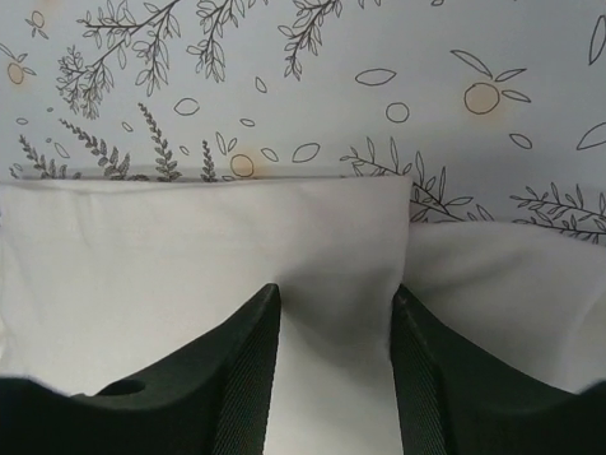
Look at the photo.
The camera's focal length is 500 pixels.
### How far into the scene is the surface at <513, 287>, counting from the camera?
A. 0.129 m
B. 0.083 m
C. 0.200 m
A

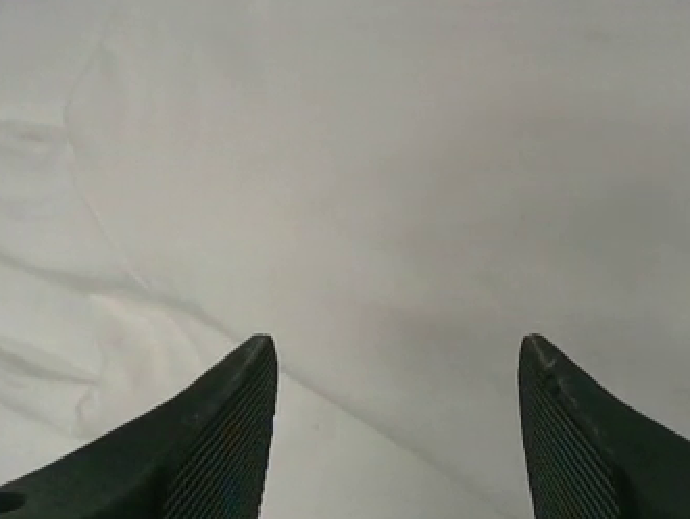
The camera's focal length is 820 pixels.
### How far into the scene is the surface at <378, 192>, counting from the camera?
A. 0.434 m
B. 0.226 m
B

